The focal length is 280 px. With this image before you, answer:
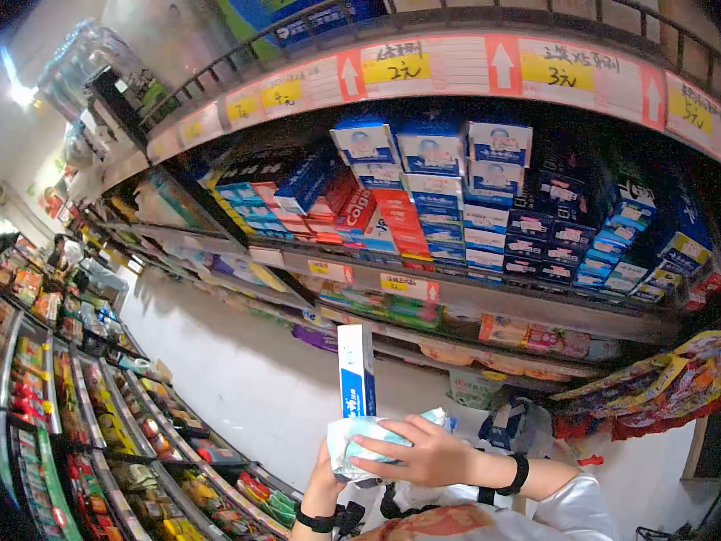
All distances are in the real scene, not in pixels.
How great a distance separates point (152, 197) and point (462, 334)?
3.086 ft

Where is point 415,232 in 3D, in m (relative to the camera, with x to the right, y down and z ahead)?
(0.066, -0.046, 0.331)

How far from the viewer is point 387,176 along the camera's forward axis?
0.703 ft

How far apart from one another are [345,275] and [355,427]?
25.4 centimetres

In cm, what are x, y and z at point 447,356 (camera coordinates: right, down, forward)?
(28.4, 28.1, 84.4)

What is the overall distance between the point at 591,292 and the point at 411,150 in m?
0.298

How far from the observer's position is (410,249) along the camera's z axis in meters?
0.377

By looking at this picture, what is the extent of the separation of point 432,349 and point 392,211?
2.128ft

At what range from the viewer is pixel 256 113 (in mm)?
198

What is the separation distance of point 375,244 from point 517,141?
0.271 metres

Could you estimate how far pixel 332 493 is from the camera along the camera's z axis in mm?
311

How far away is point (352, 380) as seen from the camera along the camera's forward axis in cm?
35.2

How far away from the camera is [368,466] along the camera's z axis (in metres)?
0.268

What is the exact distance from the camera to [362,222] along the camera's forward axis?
0.396 m

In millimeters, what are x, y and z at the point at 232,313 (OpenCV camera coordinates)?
(-866, 287, 1716)

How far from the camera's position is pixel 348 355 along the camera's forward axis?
0.366m

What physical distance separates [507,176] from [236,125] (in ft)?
0.789

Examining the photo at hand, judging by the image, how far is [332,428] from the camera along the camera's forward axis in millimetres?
302
